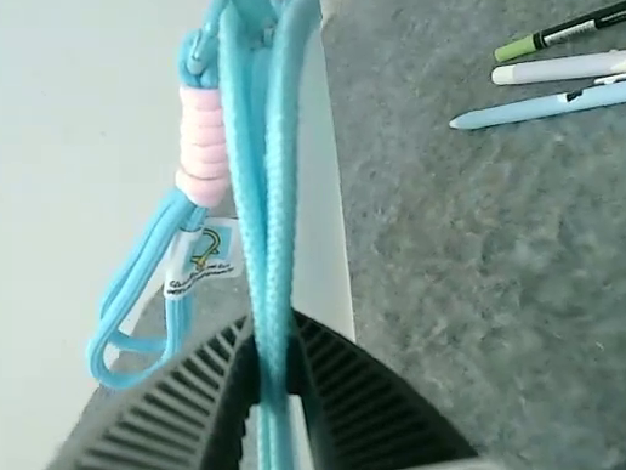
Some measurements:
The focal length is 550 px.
camera to the pens at (x=592, y=62) distance pls
Answer in cm. Roughly is fine.

29 centimetres.

How far back from the lens is the surface at (x=29, y=391) in cm? Roughly is fine.

68 centimetres.

Let me know how far beyond the surface at (x=307, y=344) the surface at (x=33, y=259) sits along the viewing direction. Answer in cm. Roughly is fine.

49 centimetres.

What's the distance to the surface at (x=538, y=111) from the camera position in cm? Roughly is fine.

31 centimetres.

